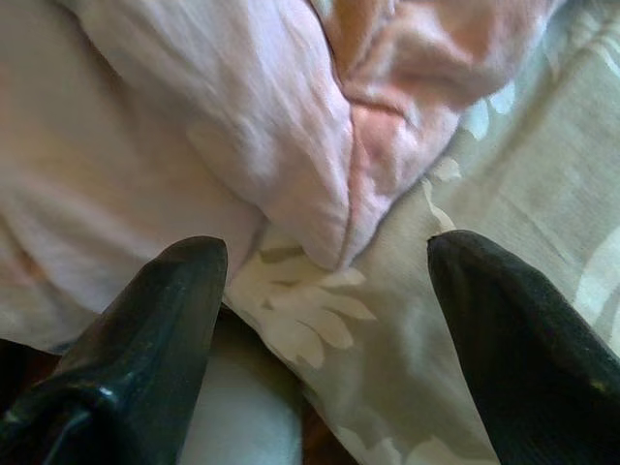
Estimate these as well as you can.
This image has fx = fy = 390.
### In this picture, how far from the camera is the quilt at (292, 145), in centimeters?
about 9.3 centimeters

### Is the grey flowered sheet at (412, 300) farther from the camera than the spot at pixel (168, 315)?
yes

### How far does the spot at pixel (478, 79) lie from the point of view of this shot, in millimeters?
about 106 millimeters

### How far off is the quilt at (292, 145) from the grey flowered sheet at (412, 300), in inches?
about 2.8 inches

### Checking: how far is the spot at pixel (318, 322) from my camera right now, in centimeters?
about 14.5 centimeters

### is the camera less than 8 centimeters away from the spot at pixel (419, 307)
no

